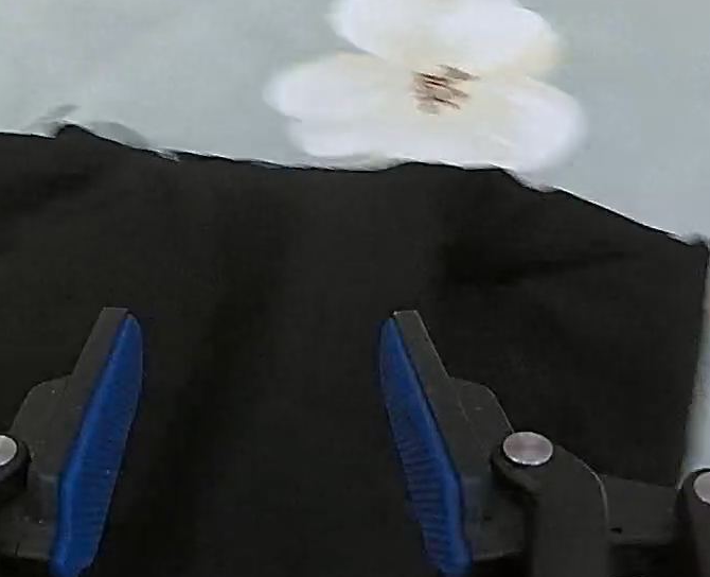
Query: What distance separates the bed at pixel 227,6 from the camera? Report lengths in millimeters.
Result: ~429 mm
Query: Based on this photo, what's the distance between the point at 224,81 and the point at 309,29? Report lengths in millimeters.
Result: ~70 mm
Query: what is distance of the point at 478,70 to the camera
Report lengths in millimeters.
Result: ~385 mm
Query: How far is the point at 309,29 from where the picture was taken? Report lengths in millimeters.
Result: ~411 mm
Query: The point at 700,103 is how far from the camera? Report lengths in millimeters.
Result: ~359 mm
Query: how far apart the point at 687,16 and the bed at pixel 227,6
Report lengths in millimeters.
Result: ~336 mm
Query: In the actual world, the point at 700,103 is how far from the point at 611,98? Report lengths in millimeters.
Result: ~63 mm
